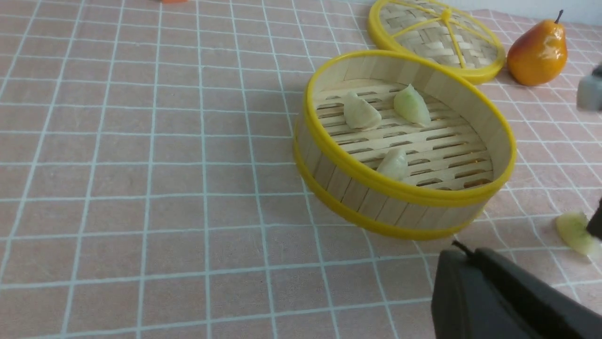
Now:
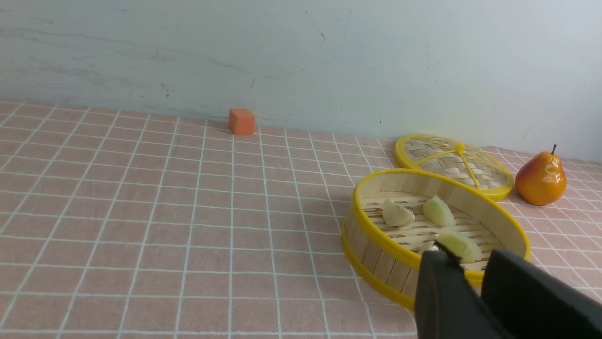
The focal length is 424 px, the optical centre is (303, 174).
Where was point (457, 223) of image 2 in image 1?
[433, 118]
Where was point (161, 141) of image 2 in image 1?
[64, 16]
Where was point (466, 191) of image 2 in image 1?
[447, 77]
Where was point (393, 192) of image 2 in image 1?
[360, 80]
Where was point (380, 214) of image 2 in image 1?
[341, 112]
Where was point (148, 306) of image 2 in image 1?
[38, 250]
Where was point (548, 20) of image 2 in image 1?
out of view
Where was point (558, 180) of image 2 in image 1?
[557, 56]
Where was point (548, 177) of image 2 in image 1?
[547, 52]
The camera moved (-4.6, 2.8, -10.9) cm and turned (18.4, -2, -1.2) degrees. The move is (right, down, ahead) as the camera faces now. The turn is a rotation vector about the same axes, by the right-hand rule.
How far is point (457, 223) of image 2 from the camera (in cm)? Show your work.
Same point in image 1: (433, 118)
Lens distortion: small
Without the rotation = (433, 118) rotated by (-18.4, 2, 1.2) degrees = (451, 259)
Parallax in y = 259 - 223 = 36 px
Pixels from centre = 259 - 174 = 85 px
Depth = (focal length × move down - pixels from centre × move ahead) / parallax = (424 × 2.8 - 85 × (-10.9)) / 36 = (1187.2 - (-926.5)) / 36 = 2113.7 / 36 = 58.7 cm
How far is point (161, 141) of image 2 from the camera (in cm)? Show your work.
Same point in image 1: (64, 16)
Lens distortion: small
Without the rotation = (64, 16) rotated by (-18.4, 2, 1.2) degrees = (99, 156)
Parallax in x = 99 - 161 = -62 px
Pixels from centre = 99 - 303 = -204 px
Depth = (focal length × move right - pixels from centre × move ahead) / parallax = (424 × (-4.6) - (-204) × (-10.9)) / (-62) = (-1950.4 - 2223.6) / (-62) = -4174 / (-62) = 67.3 cm
